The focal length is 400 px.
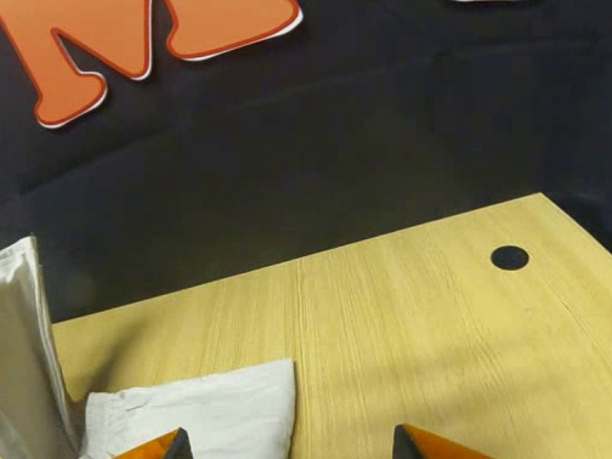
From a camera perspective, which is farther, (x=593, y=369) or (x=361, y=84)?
(x=361, y=84)

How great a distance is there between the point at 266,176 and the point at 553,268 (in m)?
0.40

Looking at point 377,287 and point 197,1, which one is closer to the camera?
point 197,1

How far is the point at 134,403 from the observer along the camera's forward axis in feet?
1.38

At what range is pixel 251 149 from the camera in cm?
48.2

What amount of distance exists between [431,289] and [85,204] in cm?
51.4

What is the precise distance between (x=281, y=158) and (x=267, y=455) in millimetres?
392

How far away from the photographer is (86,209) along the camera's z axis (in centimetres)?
52.8

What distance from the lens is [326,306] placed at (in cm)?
51.8

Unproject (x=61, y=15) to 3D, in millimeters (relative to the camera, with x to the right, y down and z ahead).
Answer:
(-278, -302, 324)

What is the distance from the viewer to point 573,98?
0.42 m

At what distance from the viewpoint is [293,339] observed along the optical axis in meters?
0.48

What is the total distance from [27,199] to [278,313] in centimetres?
45.3

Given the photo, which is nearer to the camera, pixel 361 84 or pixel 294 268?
pixel 361 84

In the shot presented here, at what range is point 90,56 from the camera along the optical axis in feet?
1.20

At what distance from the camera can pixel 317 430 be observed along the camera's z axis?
0.35 m

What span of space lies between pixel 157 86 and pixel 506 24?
427 millimetres

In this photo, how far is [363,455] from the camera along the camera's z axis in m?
0.30

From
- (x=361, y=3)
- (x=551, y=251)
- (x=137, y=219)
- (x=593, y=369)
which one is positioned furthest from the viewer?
(x=137, y=219)

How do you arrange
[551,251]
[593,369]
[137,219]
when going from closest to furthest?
[593,369] → [551,251] → [137,219]

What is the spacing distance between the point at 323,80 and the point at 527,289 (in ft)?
1.21

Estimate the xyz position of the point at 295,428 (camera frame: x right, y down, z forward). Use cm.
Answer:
(-0.8, 23.5, 35.8)

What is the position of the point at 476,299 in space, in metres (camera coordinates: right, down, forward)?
(0.208, 0.091, 0.431)
